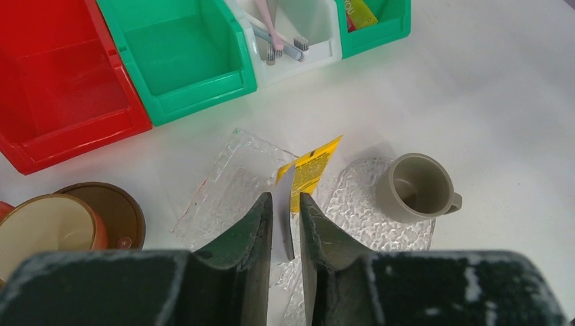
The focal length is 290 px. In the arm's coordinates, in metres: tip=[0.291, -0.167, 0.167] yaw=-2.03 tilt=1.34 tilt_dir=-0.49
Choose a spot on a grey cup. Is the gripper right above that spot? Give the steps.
Grey cup: pixel (415, 196)
Spot straight below the gripper: (285, 199)
Offset right in the picture ≈ 0.163 m
Offset up in the picture ≈ 0.060 m
Picture right, in the arm's axes = (cos(yaw), sin(yaw)) = (cos(-2.03), sin(-2.03)) = (-0.443, -0.896)
Picture up, in the arm's axes = (-sin(yaw), cos(yaw)) = (0.896, -0.443)
Move = offset right × picture right + offset up × picture up = 0.163 × (-0.443, -0.896) + 0.060 × (0.896, -0.443) = (-0.018, -0.173) m
New position = tip + move = (0.291, -0.167) + (-0.018, -0.173) = (0.273, -0.340) m
Distance to move = √((-0.018)² + (-0.173)²) = 0.174 m
Lined up (within 0.02 m)? 0.174 ≥ 0.02, so no
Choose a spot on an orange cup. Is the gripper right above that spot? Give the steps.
Orange cup: pixel (53, 223)
Spot straight below the gripper: (285, 199)
Offset right in the picture ≈ -0.154 m
Offset up in the picture ≈ 0.003 m
Picture right, in the arm's axes = (cos(yaw), sin(yaw)) = (cos(-2.03), sin(-2.03)) = (-0.443, -0.896)
Picture up, in the arm's axes = (-sin(yaw), cos(yaw)) = (0.896, -0.443)
Move = offset right × picture right + offset up × picture up = -0.154 × (-0.443, -0.896) + 0.003 × (0.896, -0.443) = (0.071, 0.137) m
New position = tip + move = (0.291, -0.167) + (0.071, 0.137) = (0.362, -0.030) m
Distance to move = √(0.071² + 0.137²) = 0.154 m
Lined up (within 0.02 m)? 0.154 ≥ 0.02, so no
